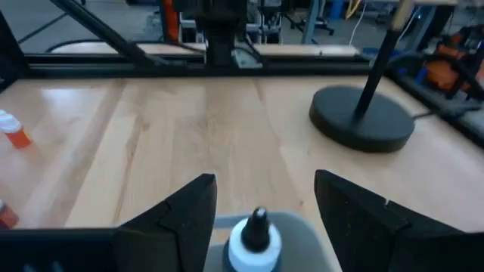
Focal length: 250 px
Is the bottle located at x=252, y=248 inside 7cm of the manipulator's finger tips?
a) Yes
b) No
a
